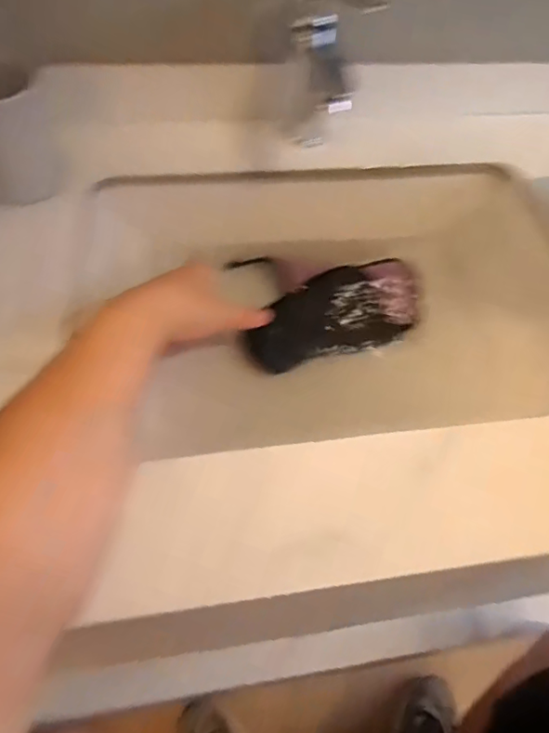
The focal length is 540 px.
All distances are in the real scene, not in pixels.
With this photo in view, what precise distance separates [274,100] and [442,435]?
16.36 inches

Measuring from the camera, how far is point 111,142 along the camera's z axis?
1.733 ft

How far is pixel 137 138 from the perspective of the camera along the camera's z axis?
1.777ft

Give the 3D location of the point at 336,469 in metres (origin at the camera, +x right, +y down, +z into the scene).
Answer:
(0.042, 0.068, 0.374)

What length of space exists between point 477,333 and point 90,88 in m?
0.443

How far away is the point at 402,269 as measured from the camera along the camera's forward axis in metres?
0.624

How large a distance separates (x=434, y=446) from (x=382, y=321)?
0.740 feet

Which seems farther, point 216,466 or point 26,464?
point 216,466

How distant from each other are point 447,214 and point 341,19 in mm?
325

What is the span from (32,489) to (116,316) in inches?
5.11

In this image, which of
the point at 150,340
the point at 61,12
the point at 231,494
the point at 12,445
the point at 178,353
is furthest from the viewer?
the point at 61,12

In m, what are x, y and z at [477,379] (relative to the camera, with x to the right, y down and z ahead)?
(0.204, 0.012, 0.535)

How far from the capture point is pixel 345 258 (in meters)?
0.638

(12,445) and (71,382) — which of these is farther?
(71,382)

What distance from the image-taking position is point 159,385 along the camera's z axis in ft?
1.568

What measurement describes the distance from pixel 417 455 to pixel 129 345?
0.706 ft

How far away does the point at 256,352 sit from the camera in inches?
21.76

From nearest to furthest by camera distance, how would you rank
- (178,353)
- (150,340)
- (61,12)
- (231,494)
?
(231,494)
(150,340)
(178,353)
(61,12)

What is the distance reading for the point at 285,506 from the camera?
360 millimetres

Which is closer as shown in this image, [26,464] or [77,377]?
[26,464]

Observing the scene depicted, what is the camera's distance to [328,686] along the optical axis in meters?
0.973

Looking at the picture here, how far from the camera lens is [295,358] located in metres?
0.563

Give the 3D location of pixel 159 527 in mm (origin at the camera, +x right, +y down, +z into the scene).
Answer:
(-68, 94, 343)
